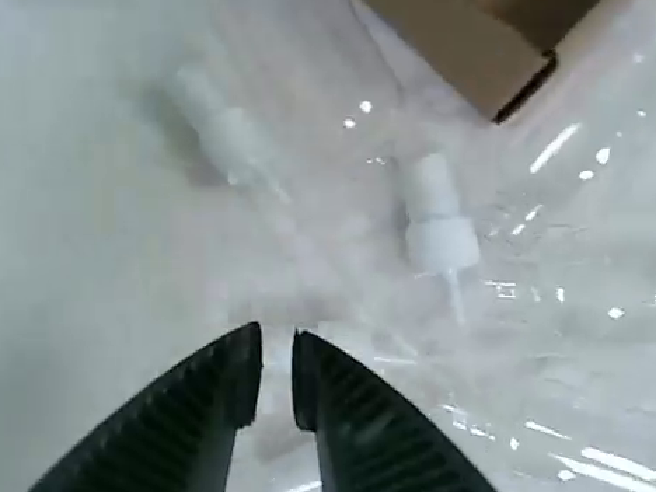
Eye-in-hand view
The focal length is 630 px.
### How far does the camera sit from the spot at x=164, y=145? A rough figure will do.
~25 cm

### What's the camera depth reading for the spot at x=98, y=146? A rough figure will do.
~24 cm

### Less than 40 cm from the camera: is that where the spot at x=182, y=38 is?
yep

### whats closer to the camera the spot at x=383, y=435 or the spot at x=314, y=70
the spot at x=383, y=435

